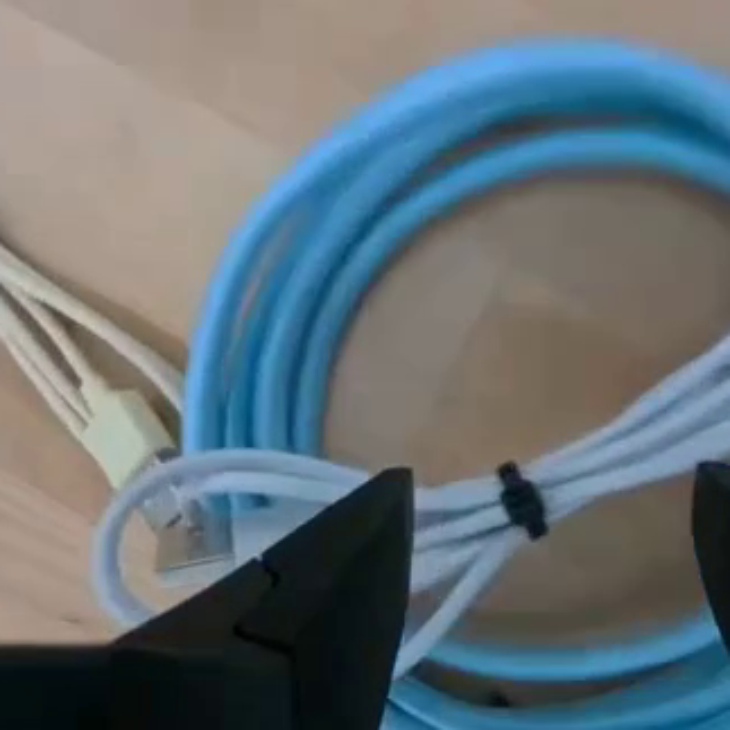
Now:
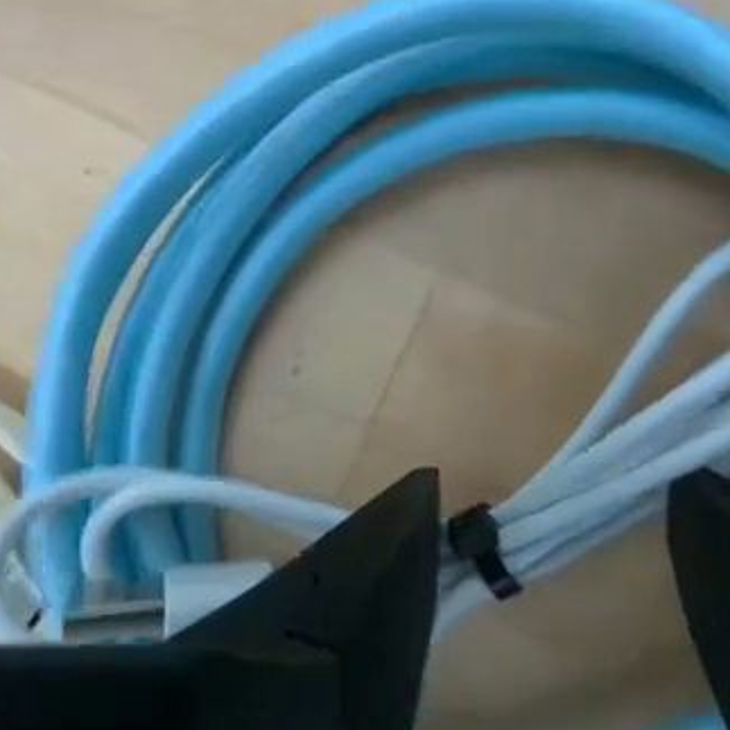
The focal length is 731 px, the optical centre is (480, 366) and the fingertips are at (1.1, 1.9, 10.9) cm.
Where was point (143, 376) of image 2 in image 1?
[269, 351]
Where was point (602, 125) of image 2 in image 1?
[645, 161]
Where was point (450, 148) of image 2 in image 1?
[518, 172]
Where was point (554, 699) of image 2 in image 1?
[581, 606]
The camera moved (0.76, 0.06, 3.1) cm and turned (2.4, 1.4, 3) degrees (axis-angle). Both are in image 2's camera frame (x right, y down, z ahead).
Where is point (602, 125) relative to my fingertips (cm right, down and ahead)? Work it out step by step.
Match in image 1: (645, 161)
Lens distortion: small
Corrected for the turn = (645, 161) rotated by (-2.4, -1.4, -3) degrees = (615, 187)
Shift in y = 187 - 125 = 62 px
Pixels from centre = 187 - 366 = -179 px
Depth = (focal length · move down - pixels from centre · move ahead) / shift = (731 · 0.06 - (-179) · 3.1) / 62 = (43.86 - (-554.9)) / 62 = 598.76 / 62 = 9.7 cm
Right of the camera = (x - centre x) · depth / focal length = (602 - 480) · 9.7 / 731 = 1.6 cm
Down from the camera = (y - centre y) · depth / focal length = (125 - 366) · 9.7 / 731 = -3.2 cm
From the fingertips = (right, down, depth) - fingertips = (1.6, -3.2, 9.7) - (1.1, 1.9, 10.9) = (0.5, -5.1, -1.2) cm
Between the fingers? no
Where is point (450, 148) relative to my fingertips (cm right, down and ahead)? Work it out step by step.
Match in image 1: (518, 172)
Lens distortion: small
Corrected for the turn = (518, 172) rotated by (-2.4, -1.4, -3) degrees = (491, 203)
Shift in y = 203 - 148 = 55 px
Pixels from centre = 203 - 366 = -163 px
Depth = (focal length · move down - pixels from centre · move ahead) / shift = (731 · 0.06 - (-163) · 3.1) / 55 = (43.86 - (-505.3)) / 55 = 549.16 / 55 = 10.0 cm
Right of the camera = (x - centre x) · depth / focal length = (450 - 480) · 10.0 / 731 = -0.4 cm
Down from the camera = (y - centre y) · depth / focal length = (148 - 366) · 10.0 / 731 = -3.0 cm
From the fingertips = (right, down, depth) - fingertips = (-0.4, -3.0, 10.0) - (1.1, 1.9, 10.9) = (-1.5, -4.9, -0.9) cm
Between the fingers? no
